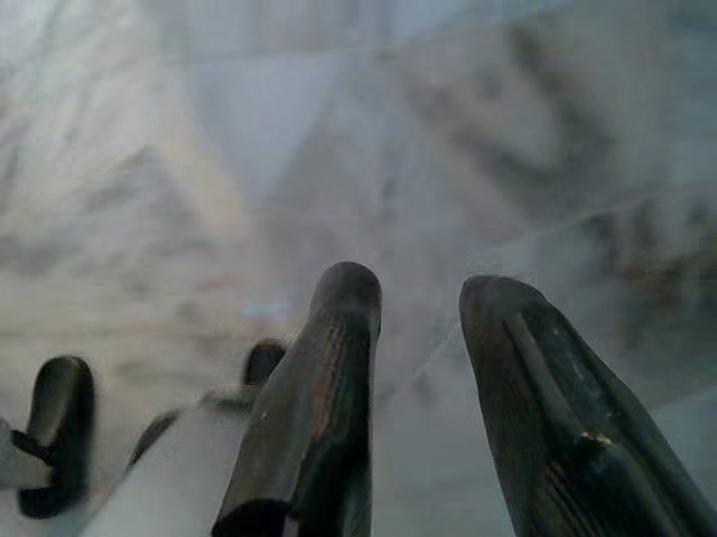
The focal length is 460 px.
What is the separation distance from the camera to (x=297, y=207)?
2.085ft

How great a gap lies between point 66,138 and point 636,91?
985 mm

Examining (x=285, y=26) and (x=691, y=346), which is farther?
(x=691, y=346)

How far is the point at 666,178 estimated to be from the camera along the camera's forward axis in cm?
87.8

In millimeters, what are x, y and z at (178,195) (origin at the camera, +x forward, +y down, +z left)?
(622, -95, 248)

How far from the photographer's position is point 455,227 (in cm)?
66.4

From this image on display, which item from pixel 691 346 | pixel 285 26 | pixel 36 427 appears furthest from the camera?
pixel 691 346

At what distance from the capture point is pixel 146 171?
619 mm

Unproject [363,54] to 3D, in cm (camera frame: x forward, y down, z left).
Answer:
(64.6, -30.0, -0.5)

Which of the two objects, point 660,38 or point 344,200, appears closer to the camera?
point 344,200

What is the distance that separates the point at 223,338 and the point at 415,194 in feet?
1.102

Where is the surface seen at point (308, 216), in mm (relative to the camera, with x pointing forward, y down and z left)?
(637, -68, 72)

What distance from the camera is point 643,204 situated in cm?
86.7

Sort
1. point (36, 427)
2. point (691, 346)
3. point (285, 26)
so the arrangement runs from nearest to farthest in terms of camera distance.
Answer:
point (36, 427) → point (285, 26) → point (691, 346)

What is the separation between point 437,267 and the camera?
0.656 meters

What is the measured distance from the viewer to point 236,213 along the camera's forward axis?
629 mm

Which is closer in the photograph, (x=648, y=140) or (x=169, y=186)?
(x=169, y=186)

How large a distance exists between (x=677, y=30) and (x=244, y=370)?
1021 mm

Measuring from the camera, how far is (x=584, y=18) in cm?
86.3

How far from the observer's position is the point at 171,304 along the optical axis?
2.034 ft

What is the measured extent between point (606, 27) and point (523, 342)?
1034mm

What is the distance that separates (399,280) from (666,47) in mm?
743

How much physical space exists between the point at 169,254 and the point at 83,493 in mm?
342
